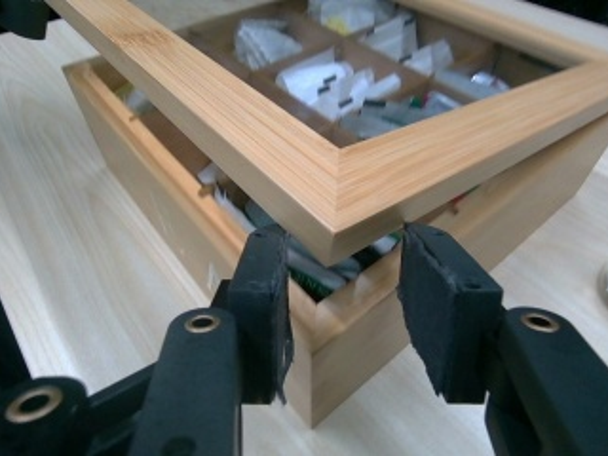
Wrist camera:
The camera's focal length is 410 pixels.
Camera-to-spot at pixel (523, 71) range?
24.7cm
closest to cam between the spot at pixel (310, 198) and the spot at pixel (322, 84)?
The spot at pixel (310, 198)
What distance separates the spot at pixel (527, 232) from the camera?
23.3cm
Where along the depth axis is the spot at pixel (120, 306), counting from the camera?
21.8cm
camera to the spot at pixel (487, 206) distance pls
16.2cm
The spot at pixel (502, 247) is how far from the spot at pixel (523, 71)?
11.4cm
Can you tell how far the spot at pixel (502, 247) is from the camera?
21.4cm
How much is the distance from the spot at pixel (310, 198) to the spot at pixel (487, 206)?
9.8cm
